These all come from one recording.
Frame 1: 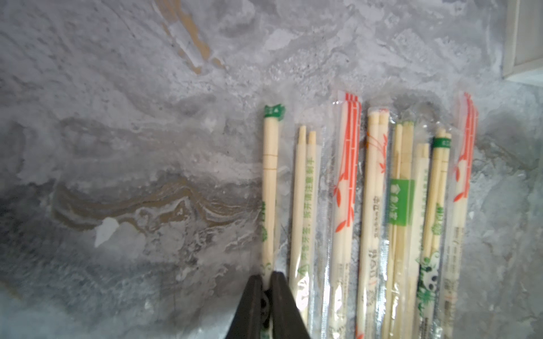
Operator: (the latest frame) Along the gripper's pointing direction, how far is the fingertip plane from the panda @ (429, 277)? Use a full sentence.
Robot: Along the gripper's pointing direction, the panda @ (429, 277) lies ahead of the fingertips by 2.1 cm.
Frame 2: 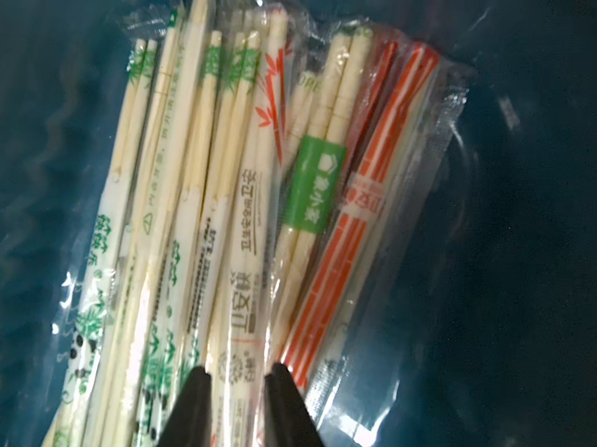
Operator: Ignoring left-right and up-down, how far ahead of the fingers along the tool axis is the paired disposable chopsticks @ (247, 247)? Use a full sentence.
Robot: Along the gripper's pointing direction, the paired disposable chopsticks @ (247, 247) lie ahead of the fingertips by 3.6 cm.
